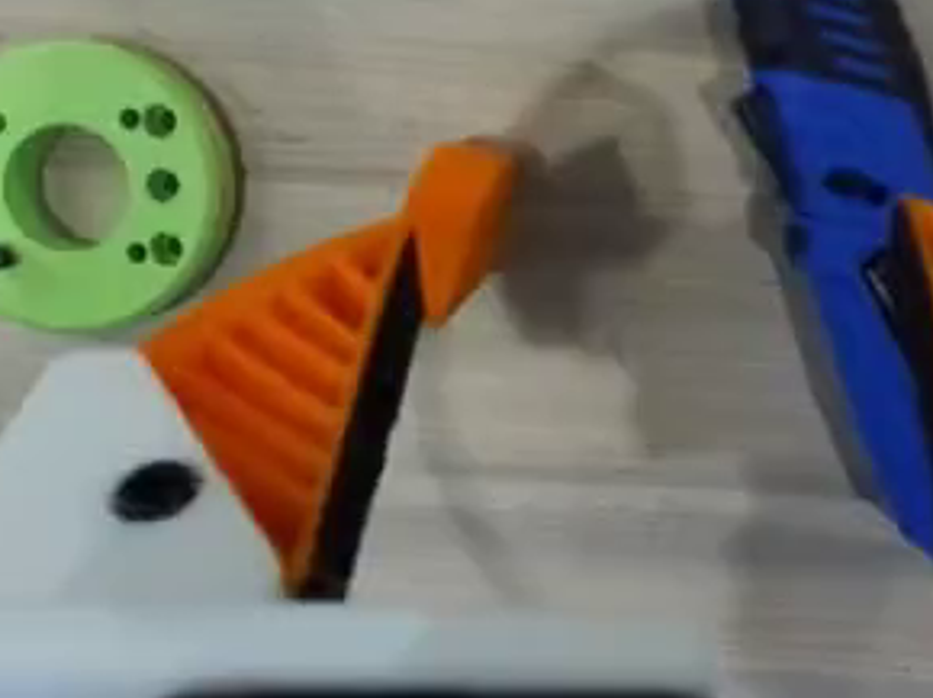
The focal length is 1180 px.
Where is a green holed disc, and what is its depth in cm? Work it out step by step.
Position in the image: (59, 281)
Endpoints: (80, 43), (80, 329)
Span in pixels = 329 − 43 = 286 px
Real span ≈ 8.6 cm
Distance = focal length × real span ÷ span in pixels = 1180 × 8.6 ÷ 286 = 35.5 cm
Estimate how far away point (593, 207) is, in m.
0.369
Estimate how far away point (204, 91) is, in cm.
36.8
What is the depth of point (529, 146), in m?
0.369
